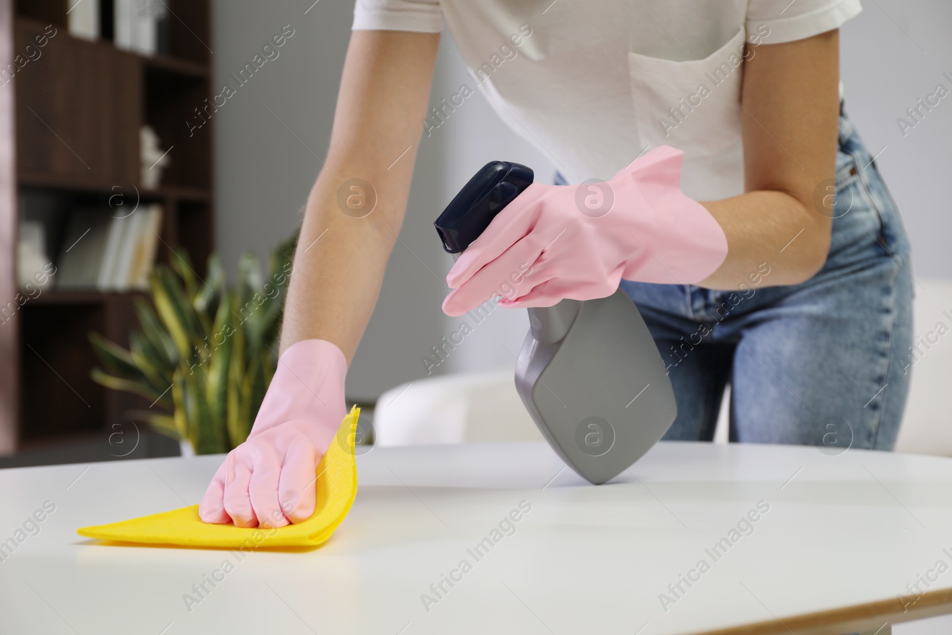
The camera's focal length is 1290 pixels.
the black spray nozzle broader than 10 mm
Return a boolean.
true
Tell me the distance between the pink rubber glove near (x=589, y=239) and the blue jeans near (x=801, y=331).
417 mm
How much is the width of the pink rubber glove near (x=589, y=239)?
91 mm
